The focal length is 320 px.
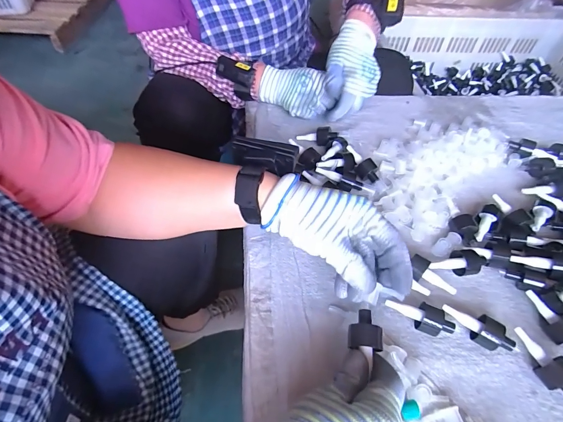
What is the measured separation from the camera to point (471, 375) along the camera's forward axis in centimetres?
32.1

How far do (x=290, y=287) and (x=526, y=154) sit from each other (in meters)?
0.436

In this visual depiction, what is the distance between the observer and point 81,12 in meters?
1.529

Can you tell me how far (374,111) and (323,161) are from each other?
19.8 centimetres

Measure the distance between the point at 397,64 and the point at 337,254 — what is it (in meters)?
0.552

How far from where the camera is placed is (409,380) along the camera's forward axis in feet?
1.000

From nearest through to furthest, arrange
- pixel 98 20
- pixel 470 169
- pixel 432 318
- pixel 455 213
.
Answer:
pixel 432 318, pixel 455 213, pixel 470 169, pixel 98 20

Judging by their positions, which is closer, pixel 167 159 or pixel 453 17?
pixel 167 159

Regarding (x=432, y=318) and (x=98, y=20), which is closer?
(x=432, y=318)

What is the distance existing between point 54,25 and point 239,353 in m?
1.581

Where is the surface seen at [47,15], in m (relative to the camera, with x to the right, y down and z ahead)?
(-1.033, -0.864, 1.426)

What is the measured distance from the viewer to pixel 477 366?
0.326 m

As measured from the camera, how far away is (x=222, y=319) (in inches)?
27.24

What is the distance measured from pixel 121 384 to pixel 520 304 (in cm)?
45.8

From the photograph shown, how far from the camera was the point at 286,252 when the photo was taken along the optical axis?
406mm

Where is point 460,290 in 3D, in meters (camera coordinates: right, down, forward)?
(0.209, 0.093, 0.378)

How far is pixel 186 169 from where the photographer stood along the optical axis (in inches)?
13.16

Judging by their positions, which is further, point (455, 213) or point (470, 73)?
point (470, 73)

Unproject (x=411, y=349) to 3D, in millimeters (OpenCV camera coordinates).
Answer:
(135, 143, 335)

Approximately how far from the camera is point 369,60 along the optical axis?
20.03 inches

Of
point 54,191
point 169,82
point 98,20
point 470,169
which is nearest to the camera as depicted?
point 54,191

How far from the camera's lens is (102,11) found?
1543 mm

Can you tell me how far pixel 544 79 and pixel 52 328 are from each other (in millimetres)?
1295
